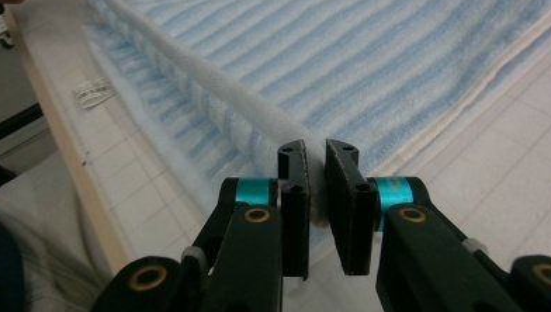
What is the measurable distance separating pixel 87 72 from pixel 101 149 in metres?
0.085

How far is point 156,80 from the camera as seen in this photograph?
0.682 feet

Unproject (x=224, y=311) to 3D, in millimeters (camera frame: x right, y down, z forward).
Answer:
(-8, 23, 45)

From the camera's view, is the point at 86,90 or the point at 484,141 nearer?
the point at 484,141

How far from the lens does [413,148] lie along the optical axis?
0.476ft

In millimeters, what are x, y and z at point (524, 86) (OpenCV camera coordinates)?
(129, -36, 154)

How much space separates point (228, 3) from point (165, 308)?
25.1cm

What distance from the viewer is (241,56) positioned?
0.208 meters

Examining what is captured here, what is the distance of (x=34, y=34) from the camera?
28.0 centimetres

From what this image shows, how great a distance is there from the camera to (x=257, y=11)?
235 millimetres

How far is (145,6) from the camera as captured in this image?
10.57 inches

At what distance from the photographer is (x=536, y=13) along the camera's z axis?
176 mm

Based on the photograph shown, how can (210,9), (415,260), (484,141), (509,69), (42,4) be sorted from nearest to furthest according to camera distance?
(415,260) → (484,141) → (509,69) → (210,9) → (42,4)

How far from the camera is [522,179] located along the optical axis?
0.127m

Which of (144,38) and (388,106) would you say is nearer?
(388,106)

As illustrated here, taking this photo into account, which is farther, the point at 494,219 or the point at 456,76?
the point at 456,76

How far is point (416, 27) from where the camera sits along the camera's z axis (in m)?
0.193

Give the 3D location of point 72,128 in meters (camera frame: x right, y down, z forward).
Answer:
(-0.130, -0.018, 0.198)

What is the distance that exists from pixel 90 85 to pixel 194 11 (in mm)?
99

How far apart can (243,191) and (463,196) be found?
0.100 metres

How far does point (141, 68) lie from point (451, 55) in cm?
20.3

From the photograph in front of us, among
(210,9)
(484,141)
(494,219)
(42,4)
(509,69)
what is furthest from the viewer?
(42,4)

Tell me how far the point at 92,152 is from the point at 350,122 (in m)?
0.150
